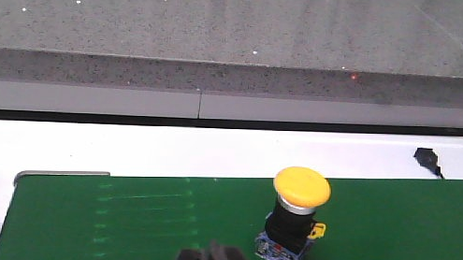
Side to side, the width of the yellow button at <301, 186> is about 1.4 inches.
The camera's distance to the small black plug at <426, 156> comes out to 23.0 inches.
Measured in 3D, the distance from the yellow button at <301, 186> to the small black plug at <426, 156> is 13.9 inches.
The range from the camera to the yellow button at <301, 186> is 12.0 inches.
